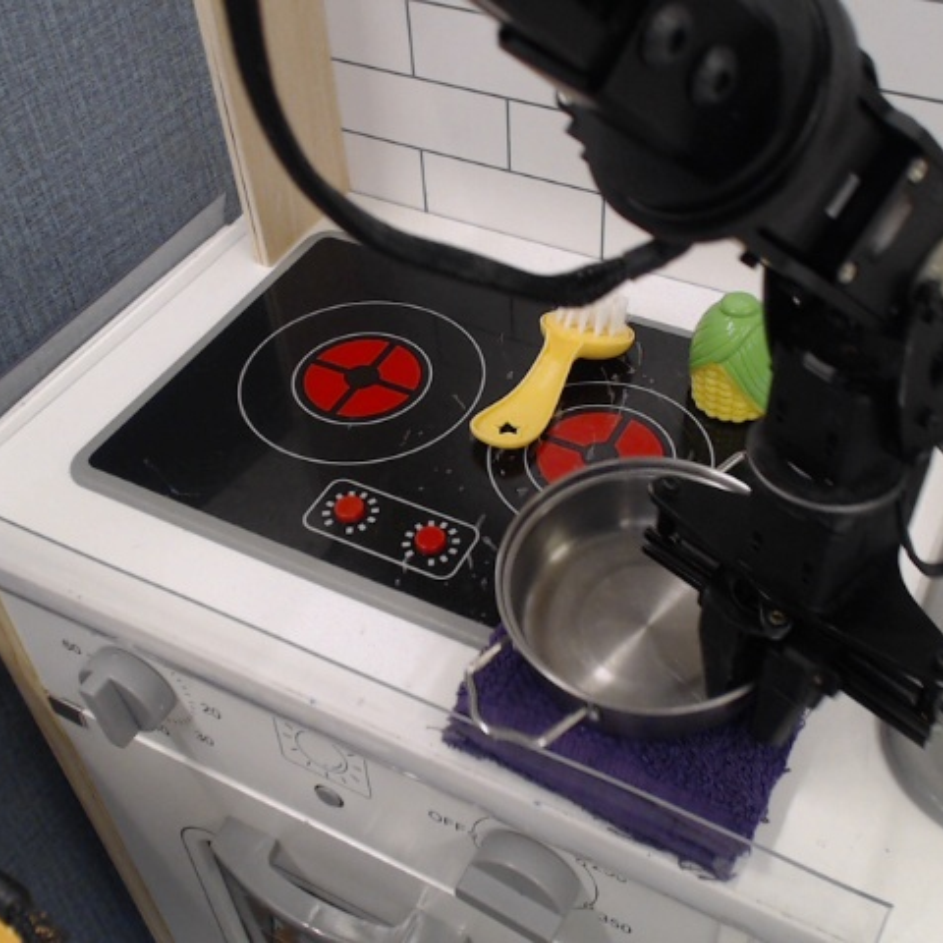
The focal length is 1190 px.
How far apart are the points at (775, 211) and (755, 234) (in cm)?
0.7
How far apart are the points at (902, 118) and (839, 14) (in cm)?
3.5
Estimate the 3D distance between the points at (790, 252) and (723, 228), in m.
0.034
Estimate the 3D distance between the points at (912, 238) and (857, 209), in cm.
1.4
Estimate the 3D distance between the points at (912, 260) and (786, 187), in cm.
6.0
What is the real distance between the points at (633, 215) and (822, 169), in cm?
3.3
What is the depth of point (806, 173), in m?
0.185
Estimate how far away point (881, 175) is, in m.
0.225
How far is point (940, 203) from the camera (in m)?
0.230
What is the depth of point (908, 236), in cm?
23.0
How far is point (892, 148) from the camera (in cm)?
22.5
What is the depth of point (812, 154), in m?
0.185
